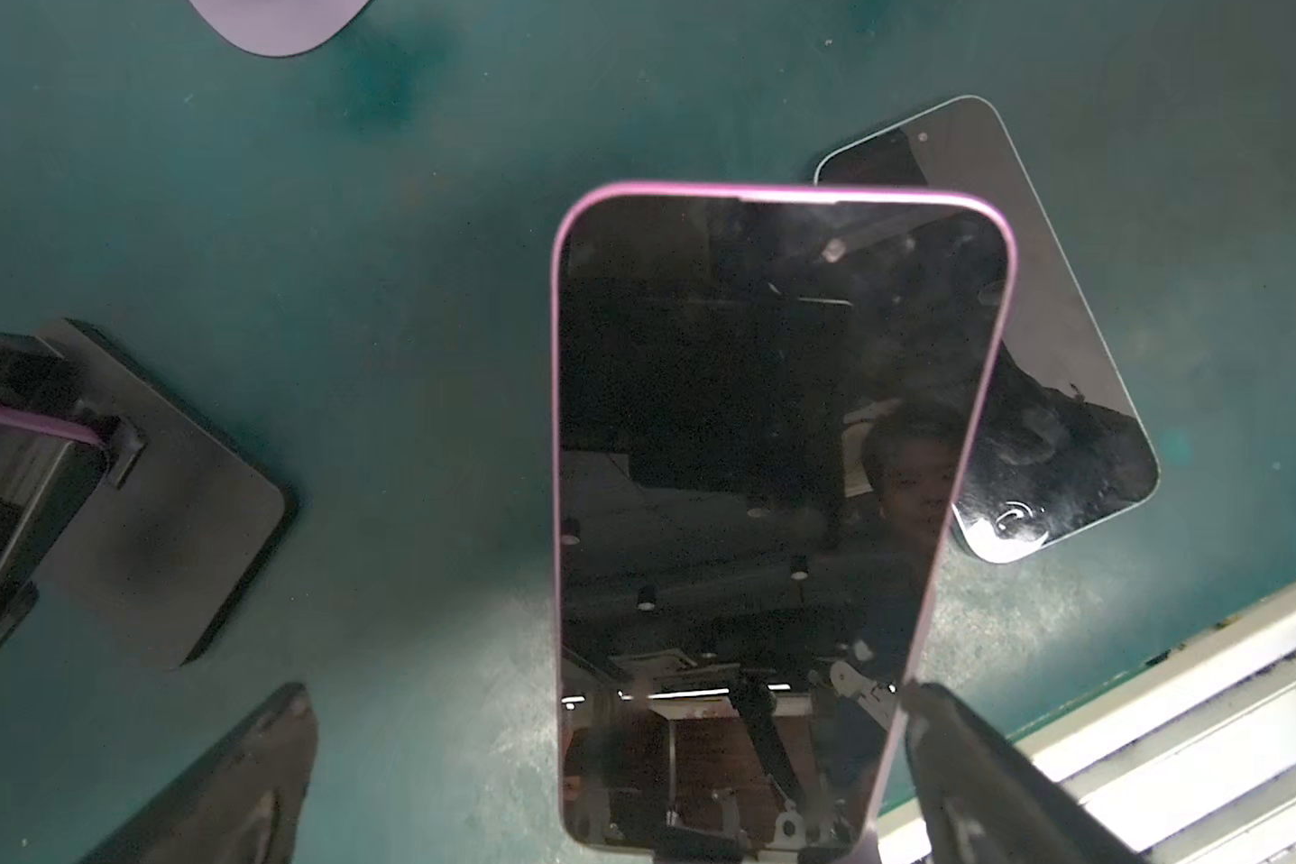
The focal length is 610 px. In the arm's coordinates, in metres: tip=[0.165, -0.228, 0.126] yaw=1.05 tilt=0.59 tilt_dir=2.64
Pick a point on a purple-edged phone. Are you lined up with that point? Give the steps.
Purple-edged phone: pixel (744, 469)
Going straight down, the gripper lands at: (603, 668)
Error right in the image ≈ 0.025 m
Error up in the image ≈ 0.037 m
Image right, in the arm's axes = (cos(yaw), sin(yaw)) = (cos(1.05), sin(1.05)) = (0.498, 0.867)
Image up, in the arm's axes = (-sin(yaw), cos(yaw)) = (-0.867, 0.498)
Move = error right × image right + error up × image up = 0.025 × (0.498, 0.867) + 0.037 × (-0.867, 0.498) = (-0.020, 0.040) m
Goal = tip + move = (0.165, -0.228) + (-0.020, 0.040) = (0.145, -0.188) m
Distance to move = √((-0.020)² + 0.040²) = 0.045 m
Lined up (within 0.02 m)? 0.045 ≥ 0.02, so no
